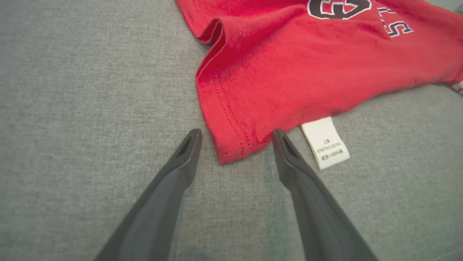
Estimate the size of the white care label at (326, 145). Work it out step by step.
True size ≈ 3.2 cm
Opposite edges: (316, 120), (335, 164)
Size in the image = √((335 − 316)² + (164 − 120)²) = 48 px
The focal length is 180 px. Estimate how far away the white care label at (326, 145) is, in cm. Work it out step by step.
Distance from the camera = focal length × true size ÷ size in the image = 180 × 3.2 ÷ 48 = 12.0 cm
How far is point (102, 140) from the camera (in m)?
0.094
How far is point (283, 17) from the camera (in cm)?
16.1
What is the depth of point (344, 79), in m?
0.143
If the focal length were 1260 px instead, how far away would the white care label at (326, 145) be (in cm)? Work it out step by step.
Distance from the camera = focal length × true size ÷ size in the image = 1260 × 3.2 ÷ 48 = 84.0 cm
